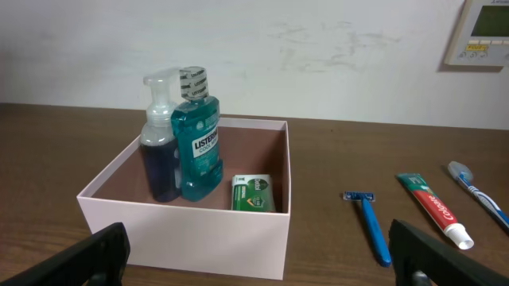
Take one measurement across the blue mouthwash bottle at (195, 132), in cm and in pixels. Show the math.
Actual size ≈ 17.6 cm
Endpoints: (192, 66), (200, 200)
Size in pixels = √((200 - 192)² + (200 - 66)²) = 134 px
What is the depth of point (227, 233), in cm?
22.7
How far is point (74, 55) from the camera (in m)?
0.609
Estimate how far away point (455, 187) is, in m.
0.398
